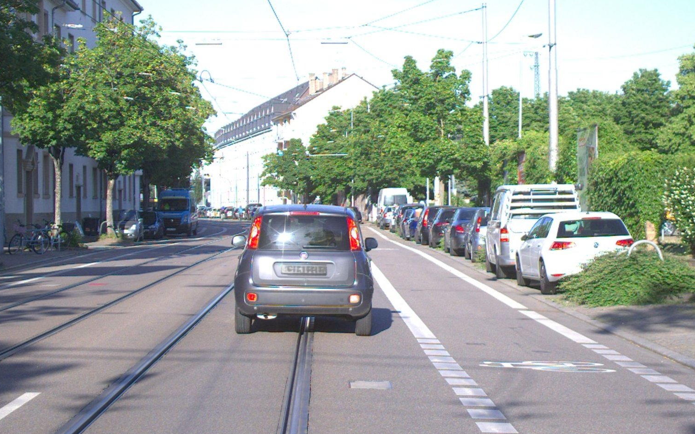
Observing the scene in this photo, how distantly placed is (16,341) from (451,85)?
49.1 m

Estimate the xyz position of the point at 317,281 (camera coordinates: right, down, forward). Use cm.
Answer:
(-32, 71, 1747)

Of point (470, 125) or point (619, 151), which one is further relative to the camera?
point (470, 125)

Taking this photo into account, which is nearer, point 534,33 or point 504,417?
point 504,417

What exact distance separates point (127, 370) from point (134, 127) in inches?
2200

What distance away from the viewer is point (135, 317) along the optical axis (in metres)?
20.8

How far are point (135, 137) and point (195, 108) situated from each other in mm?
2918

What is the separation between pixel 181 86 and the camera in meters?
69.8

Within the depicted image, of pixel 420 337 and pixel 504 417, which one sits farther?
pixel 420 337

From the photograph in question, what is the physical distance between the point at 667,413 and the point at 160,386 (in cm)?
417

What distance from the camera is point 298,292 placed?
17428 mm

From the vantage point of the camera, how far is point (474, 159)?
66.5m

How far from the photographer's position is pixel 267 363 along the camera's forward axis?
49.2ft

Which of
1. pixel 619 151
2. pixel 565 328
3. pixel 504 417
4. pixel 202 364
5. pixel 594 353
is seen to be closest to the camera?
pixel 504 417

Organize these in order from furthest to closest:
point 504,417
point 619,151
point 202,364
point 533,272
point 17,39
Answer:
point 619,151 > point 17,39 > point 533,272 > point 202,364 > point 504,417

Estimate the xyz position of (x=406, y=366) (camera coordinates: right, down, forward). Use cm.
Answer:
(57, 142, 1513)

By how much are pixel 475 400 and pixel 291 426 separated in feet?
7.33

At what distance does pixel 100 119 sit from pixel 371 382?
43657mm

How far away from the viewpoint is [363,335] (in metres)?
18.3

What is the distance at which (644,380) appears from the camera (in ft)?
47.6

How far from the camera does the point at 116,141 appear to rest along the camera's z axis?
6921cm

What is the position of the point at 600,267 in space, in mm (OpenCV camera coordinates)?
(4144, 815, 25997)

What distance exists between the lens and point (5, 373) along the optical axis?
14257 mm
